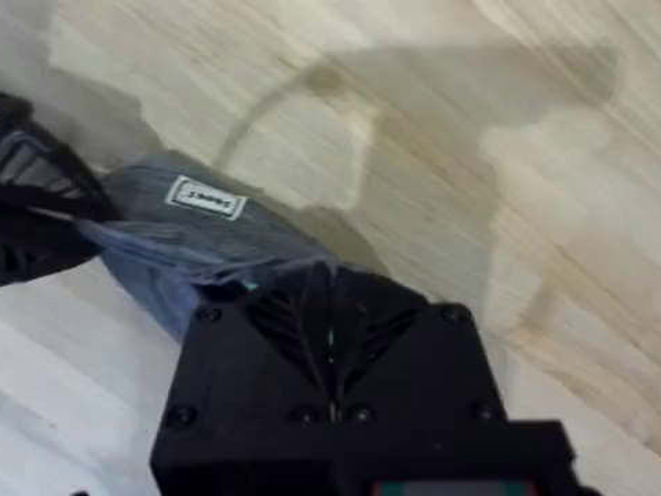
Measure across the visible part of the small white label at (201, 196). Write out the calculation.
True size ≈ 3.8 cm
Opposite edges: (171, 188), (243, 207)
Apparent size = √((243 - 171)² + (207 - 188)²) = 74 px
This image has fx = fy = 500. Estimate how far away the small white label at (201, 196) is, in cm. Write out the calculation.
Distance from the camera = focal length · true size / apparent size = 500 · 3.8 / 74 = 25.7 cm
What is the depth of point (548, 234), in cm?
29.2
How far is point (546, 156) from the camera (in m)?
0.28
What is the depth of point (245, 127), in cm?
28.8
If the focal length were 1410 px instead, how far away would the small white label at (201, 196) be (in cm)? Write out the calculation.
Distance from the camera = focal length · true size / apparent size = 1410 · 3.8 / 74 = 72.4 cm
